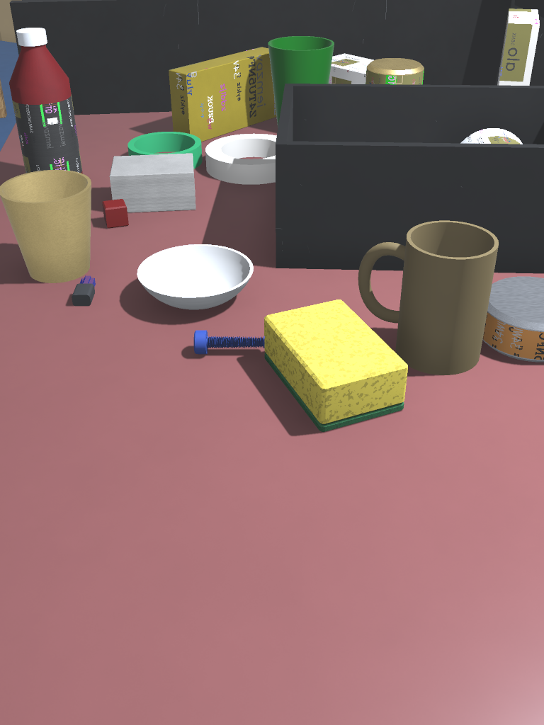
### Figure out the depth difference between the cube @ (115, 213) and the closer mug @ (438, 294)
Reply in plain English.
Seen from the camera, the cube @ (115, 213) lies further off than the mug @ (438, 294) by about 25.6 cm.

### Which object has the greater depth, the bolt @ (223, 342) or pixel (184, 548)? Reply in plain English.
In this photo, of the bolt @ (223, 342) and pixel (184, 548), the more distant one is the bolt @ (223, 342).

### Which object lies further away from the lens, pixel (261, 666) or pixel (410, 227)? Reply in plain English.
Checking pixel (261, 666) against pixel (410, 227), the farther from the camera turns out to be pixel (410, 227).

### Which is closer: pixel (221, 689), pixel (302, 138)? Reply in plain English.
Between pixel (302, 138) and pixel (221, 689), the nearer to the camera turns out to be pixel (221, 689).

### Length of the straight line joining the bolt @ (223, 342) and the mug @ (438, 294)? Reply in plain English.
Measured point to point, the bolt @ (223, 342) and the mug @ (438, 294) are 17.0 cm apart.

